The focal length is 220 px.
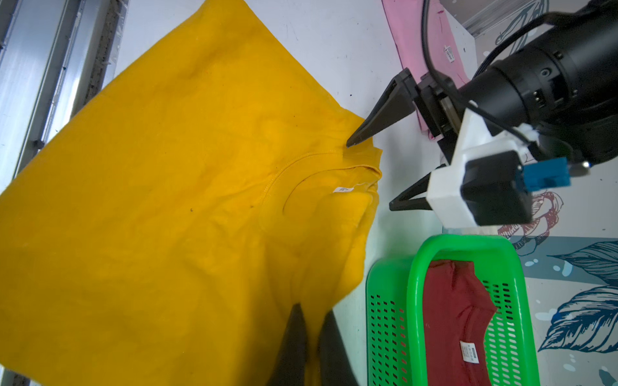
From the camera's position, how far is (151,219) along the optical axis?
0.166 metres

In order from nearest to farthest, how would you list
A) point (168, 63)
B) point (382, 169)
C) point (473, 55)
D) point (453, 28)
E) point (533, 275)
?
1. point (168, 63)
2. point (382, 169)
3. point (533, 275)
4. point (453, 28)
5. point (473, 55)

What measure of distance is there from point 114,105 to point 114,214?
3.13 inches

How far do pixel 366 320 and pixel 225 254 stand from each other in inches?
8.20

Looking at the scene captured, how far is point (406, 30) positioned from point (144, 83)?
439mm

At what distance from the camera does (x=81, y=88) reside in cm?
16.6

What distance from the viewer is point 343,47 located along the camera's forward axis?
32.0cm

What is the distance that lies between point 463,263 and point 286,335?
15.16 inches

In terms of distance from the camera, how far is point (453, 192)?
0.146 metres

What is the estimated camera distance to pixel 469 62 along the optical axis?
22.12 inches

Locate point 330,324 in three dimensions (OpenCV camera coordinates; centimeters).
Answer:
(0.8, 4.5, 8.0)

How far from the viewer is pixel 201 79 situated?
0.667ft

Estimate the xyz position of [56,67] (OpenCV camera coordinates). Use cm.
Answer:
(-18.6, -8.6, 16.1)

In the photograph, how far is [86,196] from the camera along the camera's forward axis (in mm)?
153

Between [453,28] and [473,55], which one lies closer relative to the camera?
[453,28]

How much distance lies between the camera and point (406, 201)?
248mm

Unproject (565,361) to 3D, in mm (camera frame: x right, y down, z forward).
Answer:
(516, 316, 436)

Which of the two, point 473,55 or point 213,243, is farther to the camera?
point 473,55

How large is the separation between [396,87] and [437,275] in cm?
28.3

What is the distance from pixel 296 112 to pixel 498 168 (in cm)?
19.1

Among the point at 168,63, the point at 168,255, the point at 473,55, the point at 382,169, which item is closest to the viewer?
the point at 168,255

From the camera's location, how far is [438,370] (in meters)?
0.317
